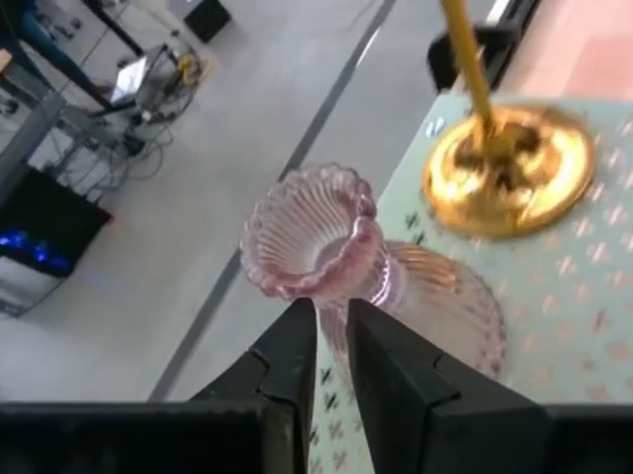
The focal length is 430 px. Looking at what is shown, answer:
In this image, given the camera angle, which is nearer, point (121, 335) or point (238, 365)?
point (238, 365)

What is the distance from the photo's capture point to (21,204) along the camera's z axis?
2145 millimetres

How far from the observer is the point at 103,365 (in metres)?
1.891

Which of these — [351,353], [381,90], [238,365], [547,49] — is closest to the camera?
[238,365]

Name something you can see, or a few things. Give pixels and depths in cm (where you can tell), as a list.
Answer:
- pink glass holder (315,244)
- gold holder (509,152): 17.0 cm

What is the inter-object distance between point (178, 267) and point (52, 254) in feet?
2.994

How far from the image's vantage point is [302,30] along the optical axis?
233.3cm

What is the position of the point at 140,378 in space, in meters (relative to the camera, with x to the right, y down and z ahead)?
(-0.739, 0.594, 1.737)

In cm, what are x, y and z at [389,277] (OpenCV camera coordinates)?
(2.2, 1.2, 13.0)

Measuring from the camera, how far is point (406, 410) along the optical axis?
0.218ft

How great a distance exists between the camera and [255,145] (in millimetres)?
2078

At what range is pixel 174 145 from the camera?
246.0 cm

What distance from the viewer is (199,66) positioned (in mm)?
2747

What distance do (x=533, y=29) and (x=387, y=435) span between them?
429 millimetres

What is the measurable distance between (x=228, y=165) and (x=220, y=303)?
747 millimetres

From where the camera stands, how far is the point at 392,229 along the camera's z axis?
203mm

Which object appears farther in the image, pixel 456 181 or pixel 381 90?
pixel 381 90

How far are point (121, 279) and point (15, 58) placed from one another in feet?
5.037
